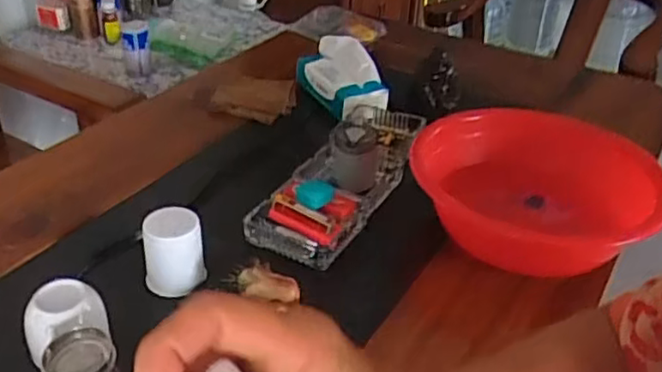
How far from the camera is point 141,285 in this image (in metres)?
0.747

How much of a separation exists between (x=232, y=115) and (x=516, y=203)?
478mm

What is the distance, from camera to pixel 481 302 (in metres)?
0.753

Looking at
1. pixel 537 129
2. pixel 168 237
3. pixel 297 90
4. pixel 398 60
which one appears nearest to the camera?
pixel 168 237

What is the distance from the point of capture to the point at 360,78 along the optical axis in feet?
3.709

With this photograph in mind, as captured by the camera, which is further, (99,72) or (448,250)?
(99,72)

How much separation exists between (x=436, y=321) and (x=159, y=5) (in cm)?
146.1

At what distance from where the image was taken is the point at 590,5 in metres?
1.878

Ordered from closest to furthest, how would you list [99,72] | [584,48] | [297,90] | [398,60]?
[297,90], [398,60], [99,72], [584,48]

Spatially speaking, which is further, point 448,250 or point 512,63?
point 512,63

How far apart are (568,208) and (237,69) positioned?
1.984 feet

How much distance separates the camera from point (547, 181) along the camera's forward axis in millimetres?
882

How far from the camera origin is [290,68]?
123.9 cm

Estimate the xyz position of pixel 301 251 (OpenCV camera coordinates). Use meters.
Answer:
(-0.036, 0.078, 0.798)

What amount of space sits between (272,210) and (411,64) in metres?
0.543

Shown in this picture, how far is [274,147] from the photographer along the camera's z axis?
40.70 inches

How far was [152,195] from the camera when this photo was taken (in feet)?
2.943

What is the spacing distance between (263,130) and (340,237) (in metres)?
0.316

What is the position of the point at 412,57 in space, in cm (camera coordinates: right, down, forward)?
(15.7, -24.7, 127.2)

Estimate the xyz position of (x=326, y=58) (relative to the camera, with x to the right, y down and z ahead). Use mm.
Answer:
(-8, -223, 1157)

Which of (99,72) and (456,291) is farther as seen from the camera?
(99,72)

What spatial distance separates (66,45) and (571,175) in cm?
132.7

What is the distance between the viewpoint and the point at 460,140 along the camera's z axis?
0.904 meters
